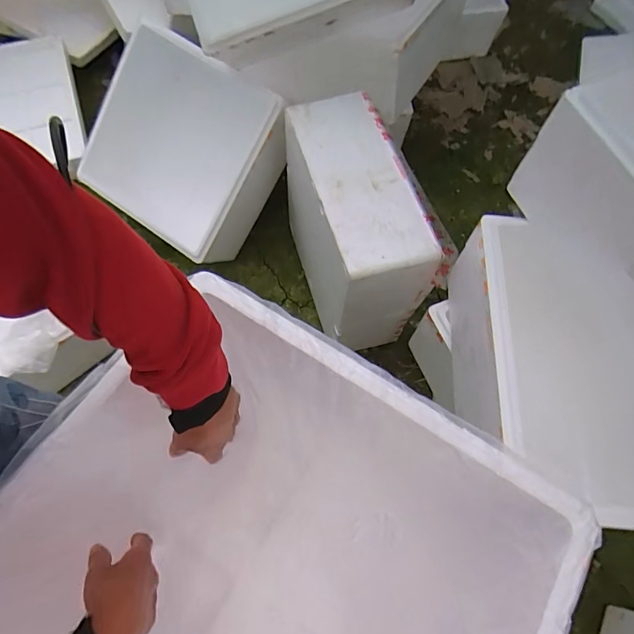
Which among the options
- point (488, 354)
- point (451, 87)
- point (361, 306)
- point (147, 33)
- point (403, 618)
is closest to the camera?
point (403, 618)

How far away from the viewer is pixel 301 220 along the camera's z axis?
4.252 ft

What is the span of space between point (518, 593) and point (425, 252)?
0.605 m

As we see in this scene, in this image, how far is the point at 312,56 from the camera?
110.2cm

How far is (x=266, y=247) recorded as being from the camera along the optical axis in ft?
4.607

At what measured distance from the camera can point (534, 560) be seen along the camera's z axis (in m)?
0.391

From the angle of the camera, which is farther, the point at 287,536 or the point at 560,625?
the point at 287,536

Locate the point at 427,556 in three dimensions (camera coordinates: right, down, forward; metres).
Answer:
(0.111, 0.241, 0.448)

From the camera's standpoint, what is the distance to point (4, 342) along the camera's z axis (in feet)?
3.266

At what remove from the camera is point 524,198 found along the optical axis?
0.739 meters

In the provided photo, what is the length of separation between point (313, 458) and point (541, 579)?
0.252m

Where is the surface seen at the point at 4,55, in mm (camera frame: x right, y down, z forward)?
(-1097, -916, 1562)

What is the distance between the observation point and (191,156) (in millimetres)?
1546

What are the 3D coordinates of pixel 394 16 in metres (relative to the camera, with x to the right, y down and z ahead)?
(0.184, -0.717, 1.064)

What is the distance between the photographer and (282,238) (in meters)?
1.395

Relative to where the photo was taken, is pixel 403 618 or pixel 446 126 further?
pixel 446 126

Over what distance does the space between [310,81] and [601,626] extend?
1.513m

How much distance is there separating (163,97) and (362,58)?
26.64 inches

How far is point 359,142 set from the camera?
976 mm

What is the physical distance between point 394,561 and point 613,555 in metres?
0.971

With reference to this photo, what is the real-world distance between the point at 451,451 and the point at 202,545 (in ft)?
1.057

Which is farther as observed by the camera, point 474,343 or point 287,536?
point 474,343

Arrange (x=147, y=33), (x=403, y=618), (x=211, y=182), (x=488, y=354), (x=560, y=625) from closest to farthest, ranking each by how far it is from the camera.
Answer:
(x=560, y=625) < (x=403, y=618) < (x=488, y=354) < (x=147, y=33) < (x=211, y=182)
